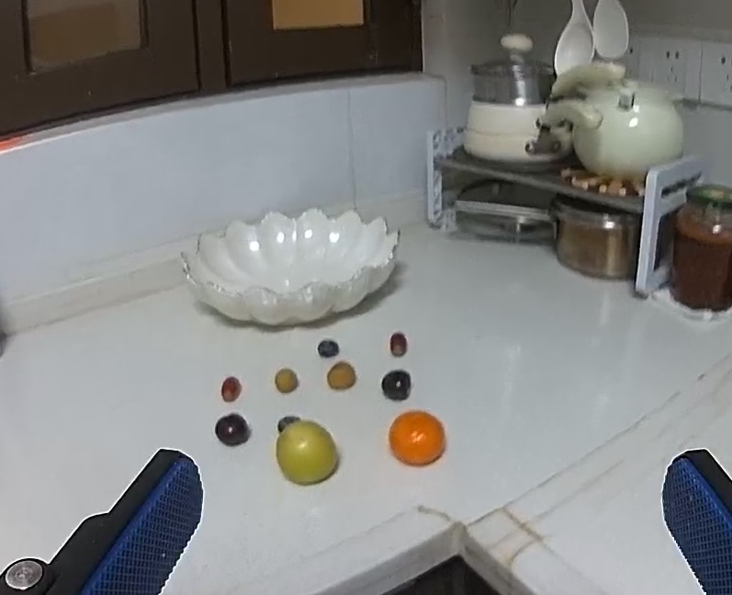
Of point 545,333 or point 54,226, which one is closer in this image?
point 545,333

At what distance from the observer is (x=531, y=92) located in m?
0.756

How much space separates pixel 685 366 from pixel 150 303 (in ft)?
2.241

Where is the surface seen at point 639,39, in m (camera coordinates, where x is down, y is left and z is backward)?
(-0.392, -0.404, -0.717)

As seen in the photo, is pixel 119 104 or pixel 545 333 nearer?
pixel 545 333

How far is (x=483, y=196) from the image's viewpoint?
38.10 inches

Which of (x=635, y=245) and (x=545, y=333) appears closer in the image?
(x=545, y=333)

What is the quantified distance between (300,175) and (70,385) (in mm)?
469

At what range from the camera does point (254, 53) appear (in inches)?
32.11

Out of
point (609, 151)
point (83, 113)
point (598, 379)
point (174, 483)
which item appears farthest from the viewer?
point (83, 113)

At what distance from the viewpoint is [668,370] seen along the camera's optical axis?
52.0cm

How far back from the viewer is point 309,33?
844 millimetres

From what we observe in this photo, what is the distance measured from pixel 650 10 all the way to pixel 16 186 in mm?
931

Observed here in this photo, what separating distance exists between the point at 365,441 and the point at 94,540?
1.330 feet

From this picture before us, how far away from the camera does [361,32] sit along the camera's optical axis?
2.904ft

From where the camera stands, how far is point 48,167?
667mm

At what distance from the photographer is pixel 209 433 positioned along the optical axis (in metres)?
0.494

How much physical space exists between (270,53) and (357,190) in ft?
0.878

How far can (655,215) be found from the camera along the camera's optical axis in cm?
60.4

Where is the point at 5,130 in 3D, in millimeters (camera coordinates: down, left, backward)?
(-231, 525, -669)

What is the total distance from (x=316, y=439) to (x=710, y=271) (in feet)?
1.629

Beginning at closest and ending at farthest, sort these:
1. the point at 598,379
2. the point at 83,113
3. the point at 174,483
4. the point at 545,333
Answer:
the point at 174,483
the point at 598,379
the point at 545,333
the point at 83,113

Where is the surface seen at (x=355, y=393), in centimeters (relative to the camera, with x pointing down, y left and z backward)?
(9.2, 1.0, -54.2)
